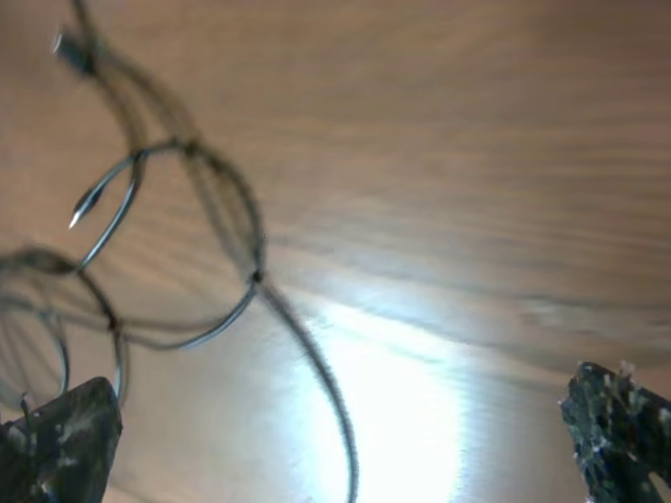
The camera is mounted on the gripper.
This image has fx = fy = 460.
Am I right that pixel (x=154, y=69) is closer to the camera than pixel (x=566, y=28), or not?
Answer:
no
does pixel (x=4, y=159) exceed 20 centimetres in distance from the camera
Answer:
yes
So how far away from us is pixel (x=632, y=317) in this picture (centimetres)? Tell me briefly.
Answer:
Maybe 22.0 centimetres.
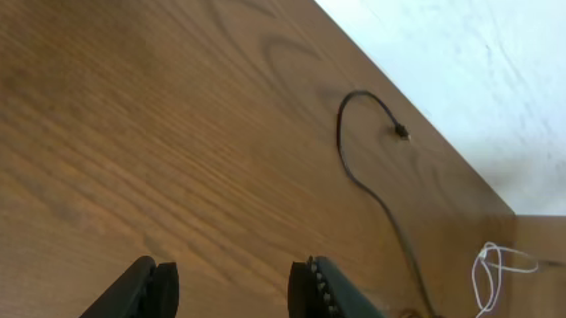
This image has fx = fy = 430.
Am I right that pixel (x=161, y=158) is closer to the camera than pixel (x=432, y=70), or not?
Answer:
yes
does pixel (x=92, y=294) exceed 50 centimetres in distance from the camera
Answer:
no
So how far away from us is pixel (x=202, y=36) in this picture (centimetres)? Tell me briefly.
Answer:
Maybe 40.4 centimetres.
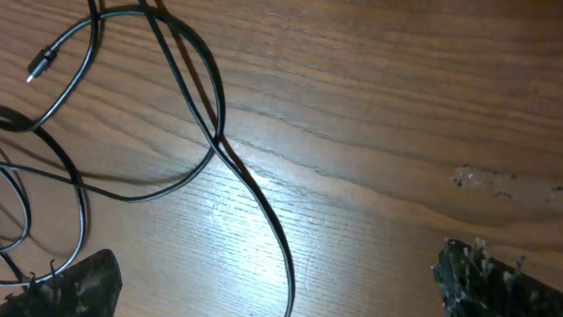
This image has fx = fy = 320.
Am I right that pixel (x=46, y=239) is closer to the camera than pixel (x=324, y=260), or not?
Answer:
no
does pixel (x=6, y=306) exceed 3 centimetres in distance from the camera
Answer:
yes
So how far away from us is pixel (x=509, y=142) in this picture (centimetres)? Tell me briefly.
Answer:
Maybe 19.5 centimetres.
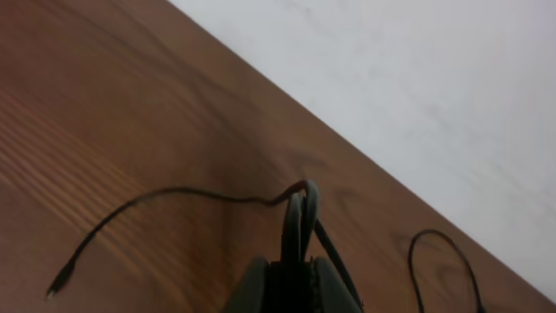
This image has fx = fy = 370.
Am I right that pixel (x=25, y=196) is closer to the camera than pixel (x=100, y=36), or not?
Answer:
yes
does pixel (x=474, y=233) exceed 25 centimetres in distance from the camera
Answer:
yes
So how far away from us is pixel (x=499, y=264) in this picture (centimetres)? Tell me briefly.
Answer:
Maybe 63.5 centimetres.
